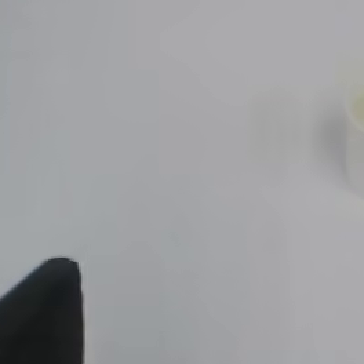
Query: In terms of distance to the camera, which is greater: the point at (238, 229) or the point at (170, 4)? Answer in a sentence.
Result: It would be the point at (170, 4).
Query: What's the depth of the point at (266, 270) in this frame? Answer in a sentence.
Result: The camera is 48.3 centimeters from the point at (266, 270).
Query: Given the point at (130, 25) and the point at (309, 280), return the one farther from the camera. Answer in a sentence.
Result: The point at (130, 25) sits farther back.
Query: Which has the lower depth value, the point at (307, 177) or the point at (345, 360)? Answer in a sentence.
Result: The point at (345, 360) sits closer.
Query: dist the point at (238, 229) to the point at (307, 177)? Tell me briefly.
Result: About 7.3 centimeters apart.
Query: Please give distance of the point at (130, 25) from the point at (309, 280). Answer in a sentence.
Result: I'd say 31.8 centimeters.
Query: Tell me how far it is between the point at (345, 360) and the point at (266, 270). Tell me briefly.
Result: Estimated: 8.1 centimeters.
